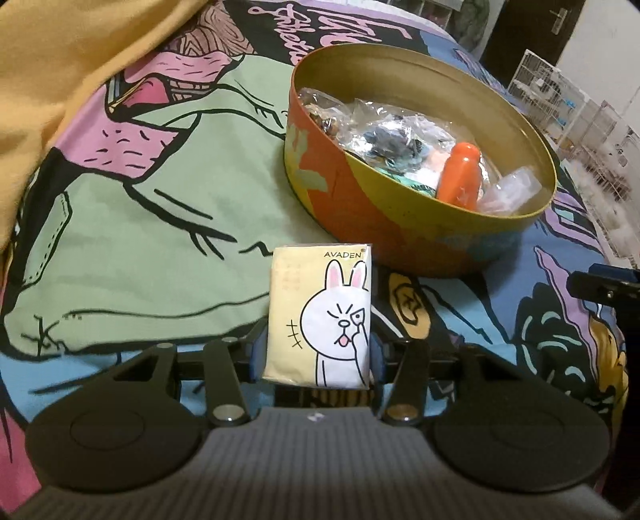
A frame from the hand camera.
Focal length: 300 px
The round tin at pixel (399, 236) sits 19.8 centimetres from the camera.
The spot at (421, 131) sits 29.9 centimetres from the camera.
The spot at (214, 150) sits 25.6 centimetres from the camera.
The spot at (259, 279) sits 20.6 centimetres from the camera.
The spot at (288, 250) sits 15.7 centimetres from the camera.
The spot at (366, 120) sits 31.2 centimetres from the camera.
